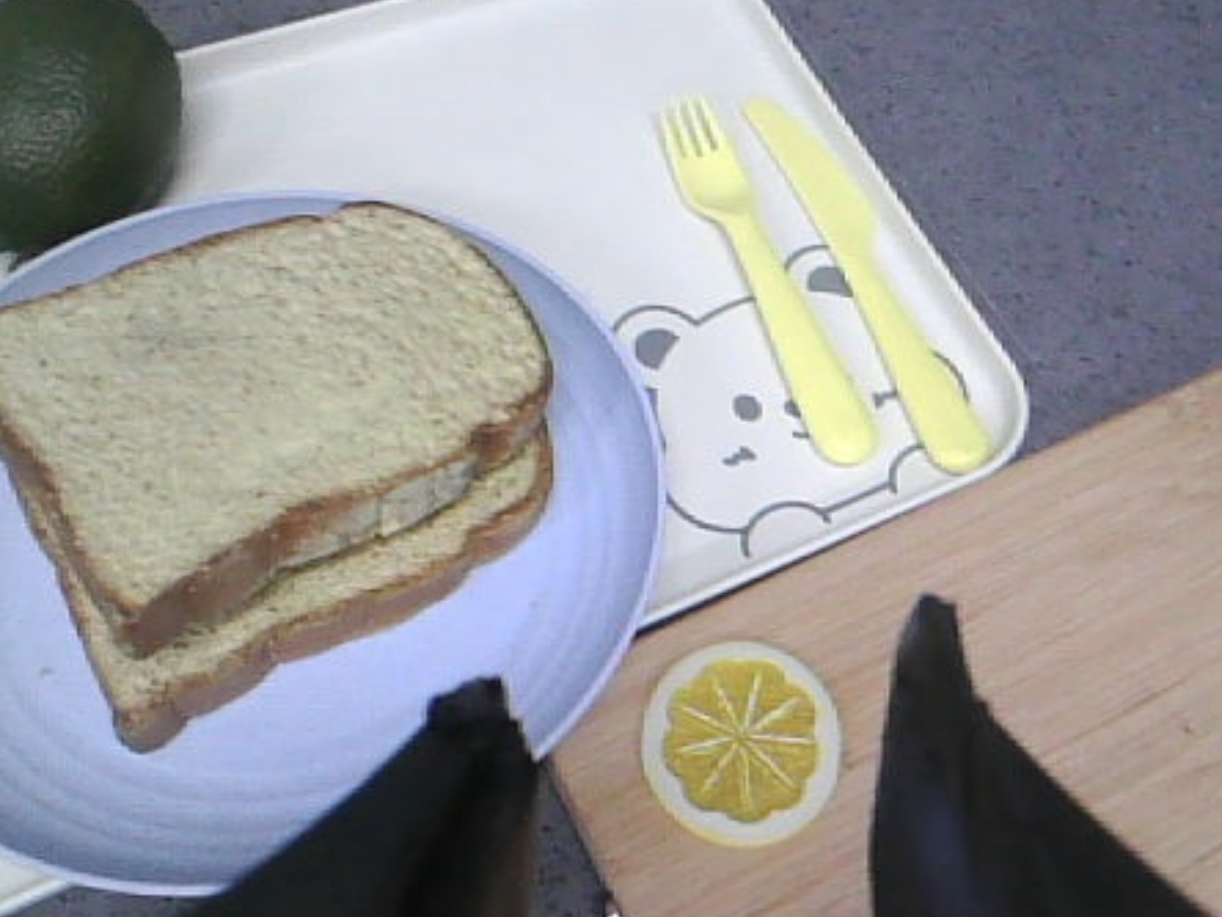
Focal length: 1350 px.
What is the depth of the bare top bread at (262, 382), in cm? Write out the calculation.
Actual span ≈ 14.0 cm
Endpoints: (25, 500), (494, 268)
Apparent span = √((494 - 25)² + (500 - 268)²) = 523 px
Distance from the camera = focal length · actual span / apparent span = 1350 · 14.0 / 523 = 36.1 cm
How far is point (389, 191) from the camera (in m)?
0.474
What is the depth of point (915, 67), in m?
0.542
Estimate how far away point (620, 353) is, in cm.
40.9
